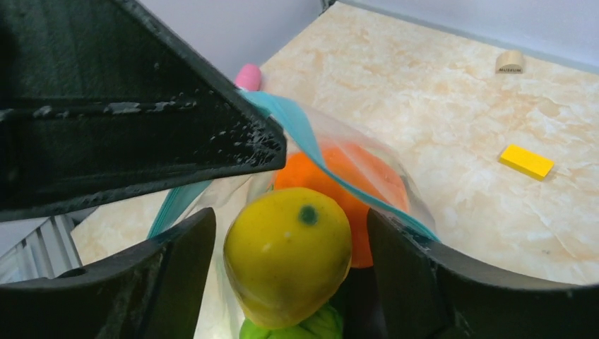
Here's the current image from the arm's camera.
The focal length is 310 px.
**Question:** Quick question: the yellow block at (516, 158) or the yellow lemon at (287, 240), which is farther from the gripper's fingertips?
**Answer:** the yellow block

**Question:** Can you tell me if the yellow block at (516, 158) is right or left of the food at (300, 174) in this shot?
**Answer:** right

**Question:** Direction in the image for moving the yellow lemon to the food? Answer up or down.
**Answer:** up

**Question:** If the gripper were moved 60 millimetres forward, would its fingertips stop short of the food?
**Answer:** no

